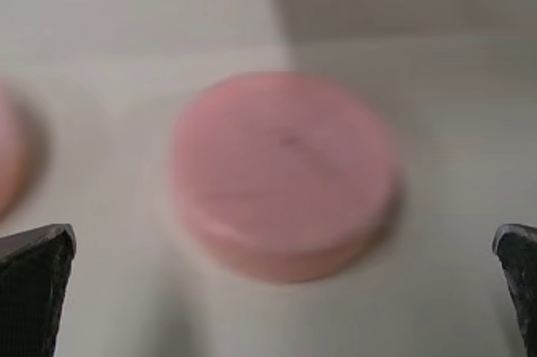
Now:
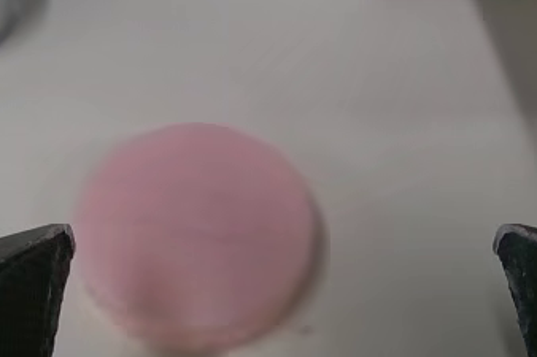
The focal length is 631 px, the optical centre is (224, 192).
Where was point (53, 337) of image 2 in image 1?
on the gripper
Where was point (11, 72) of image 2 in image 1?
out of view
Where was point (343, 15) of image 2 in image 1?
out of view
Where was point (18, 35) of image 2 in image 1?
out of view
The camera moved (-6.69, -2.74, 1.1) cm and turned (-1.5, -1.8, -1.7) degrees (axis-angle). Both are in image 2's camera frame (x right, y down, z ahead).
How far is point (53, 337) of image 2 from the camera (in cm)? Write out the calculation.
In image 1: it moves with the camera, so can't triangulate
Depth ≈ 9.1 cm
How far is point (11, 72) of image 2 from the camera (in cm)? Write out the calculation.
In image 1: out of view, so can't triangulate
Depth ≈ 18.1 cm
